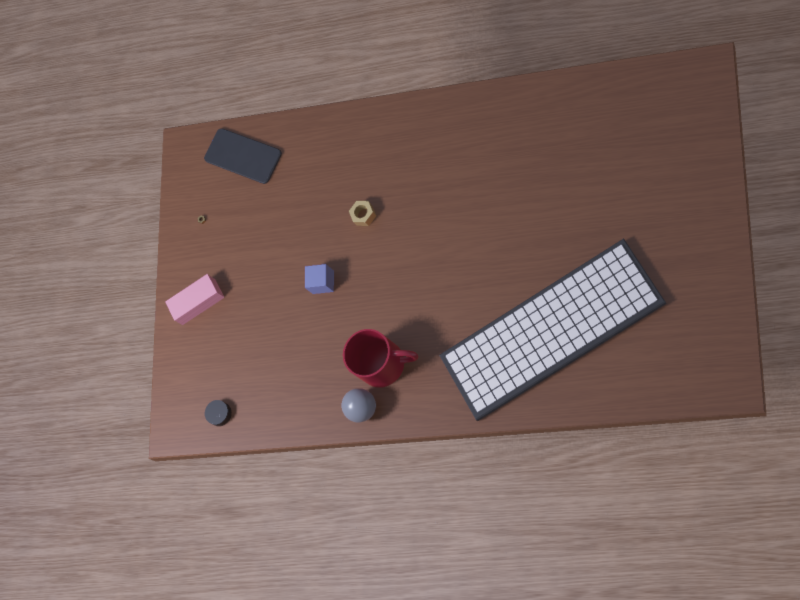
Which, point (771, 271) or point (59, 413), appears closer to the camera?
point (771, 271)

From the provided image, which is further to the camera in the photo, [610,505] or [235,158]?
[610,505]

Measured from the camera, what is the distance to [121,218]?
3.784 meters

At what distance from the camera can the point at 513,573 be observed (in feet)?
10.456

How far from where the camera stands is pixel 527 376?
2307 mm

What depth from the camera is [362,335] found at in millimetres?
2375

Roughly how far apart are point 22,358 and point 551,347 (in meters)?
1.908

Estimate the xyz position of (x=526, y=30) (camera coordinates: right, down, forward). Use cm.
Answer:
(31.4, -67.0, 355.7)

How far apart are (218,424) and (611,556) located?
1079mm

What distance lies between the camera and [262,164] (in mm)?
2588

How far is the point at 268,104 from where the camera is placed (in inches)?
147.13

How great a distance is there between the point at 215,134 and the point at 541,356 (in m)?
0.767

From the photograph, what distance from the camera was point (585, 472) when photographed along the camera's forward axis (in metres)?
3.199

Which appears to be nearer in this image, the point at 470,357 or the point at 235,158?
the point at 470,357

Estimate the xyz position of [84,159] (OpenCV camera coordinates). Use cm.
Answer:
(-85.4, -38.0, 387.5)

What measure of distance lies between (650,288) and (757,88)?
121.7cm

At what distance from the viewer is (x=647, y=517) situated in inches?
123.13
